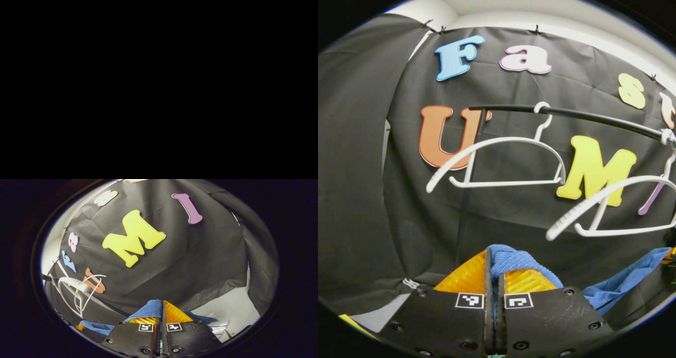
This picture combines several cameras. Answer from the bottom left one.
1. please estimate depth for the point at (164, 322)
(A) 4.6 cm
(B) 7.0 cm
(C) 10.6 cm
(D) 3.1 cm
B
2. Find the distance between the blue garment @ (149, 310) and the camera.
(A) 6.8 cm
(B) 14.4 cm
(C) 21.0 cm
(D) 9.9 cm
D
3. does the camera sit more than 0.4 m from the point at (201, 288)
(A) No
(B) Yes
B
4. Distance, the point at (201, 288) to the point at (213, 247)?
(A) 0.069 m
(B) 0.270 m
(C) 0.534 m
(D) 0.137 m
C
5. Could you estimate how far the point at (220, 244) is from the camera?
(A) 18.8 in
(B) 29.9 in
A
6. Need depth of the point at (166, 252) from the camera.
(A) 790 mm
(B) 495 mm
B
